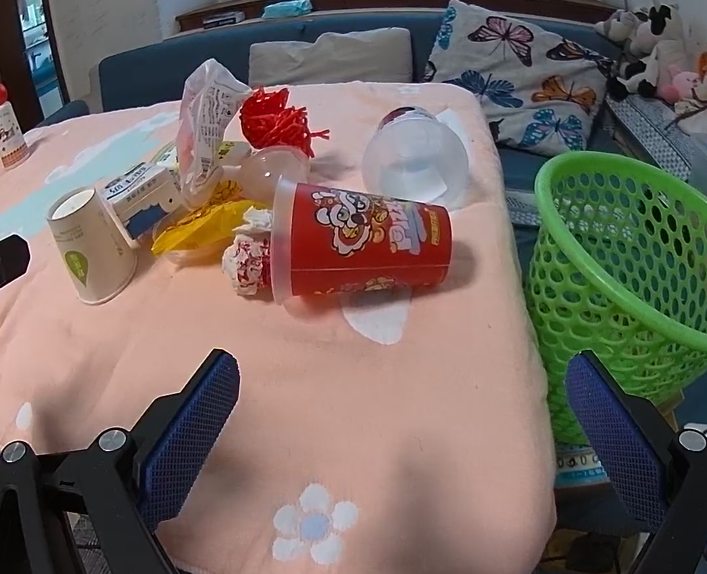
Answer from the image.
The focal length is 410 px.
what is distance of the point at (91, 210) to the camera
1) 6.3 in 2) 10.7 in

2

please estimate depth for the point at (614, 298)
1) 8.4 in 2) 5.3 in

1

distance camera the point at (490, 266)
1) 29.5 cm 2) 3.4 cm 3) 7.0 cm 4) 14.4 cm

1

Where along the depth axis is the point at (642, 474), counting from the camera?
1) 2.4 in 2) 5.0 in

1

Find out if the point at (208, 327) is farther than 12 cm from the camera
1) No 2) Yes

2

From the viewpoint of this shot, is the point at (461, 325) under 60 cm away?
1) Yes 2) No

1

